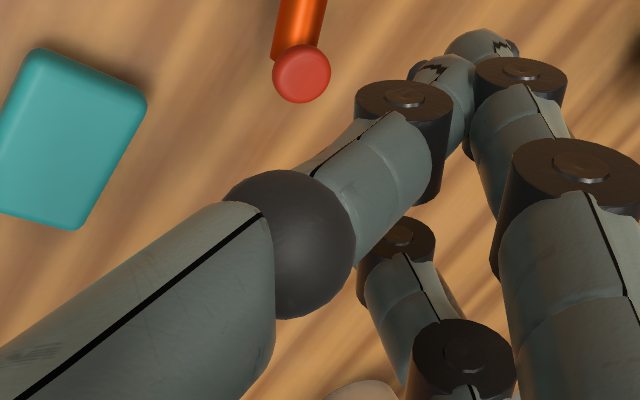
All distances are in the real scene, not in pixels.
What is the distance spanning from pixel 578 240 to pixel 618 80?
41.9cm

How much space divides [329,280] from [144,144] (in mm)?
285

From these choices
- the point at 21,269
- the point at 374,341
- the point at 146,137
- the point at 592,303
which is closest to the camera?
the point at 592,303

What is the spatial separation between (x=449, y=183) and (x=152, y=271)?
1.290 feet

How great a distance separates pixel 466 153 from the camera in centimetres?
11.6

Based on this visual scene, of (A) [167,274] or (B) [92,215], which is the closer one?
(A) [167,274]

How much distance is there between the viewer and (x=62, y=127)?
0.294 metres

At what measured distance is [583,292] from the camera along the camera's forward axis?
61mm

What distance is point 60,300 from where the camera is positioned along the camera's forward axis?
1.256ft

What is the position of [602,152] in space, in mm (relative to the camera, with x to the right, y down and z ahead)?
(39, -7, 84)

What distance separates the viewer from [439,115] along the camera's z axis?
3.72 inches

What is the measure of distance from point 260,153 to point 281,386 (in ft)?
0.776

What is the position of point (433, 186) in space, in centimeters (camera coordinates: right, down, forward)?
(1.9, -0.2, 10.2)

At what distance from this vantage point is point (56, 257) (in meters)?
0.363

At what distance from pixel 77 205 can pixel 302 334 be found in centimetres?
22.3

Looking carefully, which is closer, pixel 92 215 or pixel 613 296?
pixel 613 296

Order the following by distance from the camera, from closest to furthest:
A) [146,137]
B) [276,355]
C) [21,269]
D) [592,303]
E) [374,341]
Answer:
[592,303] → [146,137] → [21,269] → [276,355] → [374,341]

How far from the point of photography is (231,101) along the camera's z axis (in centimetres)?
34.0

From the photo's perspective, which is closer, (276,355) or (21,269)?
(21,269)

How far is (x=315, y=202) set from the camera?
7.3cm

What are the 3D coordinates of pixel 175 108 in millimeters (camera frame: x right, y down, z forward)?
(-78, -50, 332)

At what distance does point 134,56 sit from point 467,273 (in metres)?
0.324

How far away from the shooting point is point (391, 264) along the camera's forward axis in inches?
4.79
